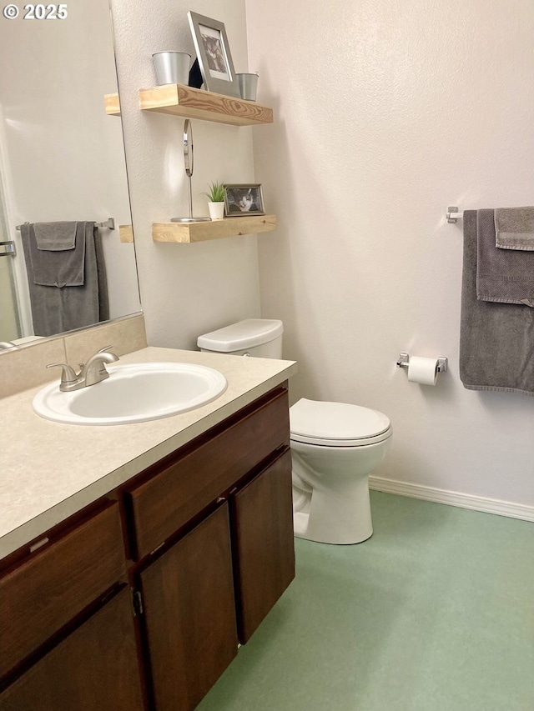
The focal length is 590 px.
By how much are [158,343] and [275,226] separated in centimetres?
78

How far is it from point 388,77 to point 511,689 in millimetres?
2064

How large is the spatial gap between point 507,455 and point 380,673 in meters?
1.08

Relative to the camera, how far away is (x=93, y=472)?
1.07 metres

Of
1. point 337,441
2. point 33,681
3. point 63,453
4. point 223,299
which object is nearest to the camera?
point 33,681

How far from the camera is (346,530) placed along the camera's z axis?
2.25 meters

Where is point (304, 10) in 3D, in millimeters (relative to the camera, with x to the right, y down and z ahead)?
(149, -1357, 2330)

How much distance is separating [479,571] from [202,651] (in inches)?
44.2

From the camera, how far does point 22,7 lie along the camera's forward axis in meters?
1.50

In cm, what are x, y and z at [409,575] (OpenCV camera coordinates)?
(50, 77, 207)

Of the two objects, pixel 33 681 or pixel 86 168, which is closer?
pixel 33 681

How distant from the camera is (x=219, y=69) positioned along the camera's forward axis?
2139 millimetres

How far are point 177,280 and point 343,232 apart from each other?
753mm

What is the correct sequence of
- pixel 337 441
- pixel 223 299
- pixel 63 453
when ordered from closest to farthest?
pixel 63 453, pixel 337 441, pixel 223 299

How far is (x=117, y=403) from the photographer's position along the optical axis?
63.6 inches

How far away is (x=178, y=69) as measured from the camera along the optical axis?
1882 mm

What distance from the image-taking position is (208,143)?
90.5 inches

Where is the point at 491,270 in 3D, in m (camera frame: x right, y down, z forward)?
(0.80, -0.30, 2.10)

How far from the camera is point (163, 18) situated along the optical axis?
198 cm

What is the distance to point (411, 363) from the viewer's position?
94.3 inches

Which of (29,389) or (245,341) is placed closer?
(29,389)

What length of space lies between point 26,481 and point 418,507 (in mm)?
1862
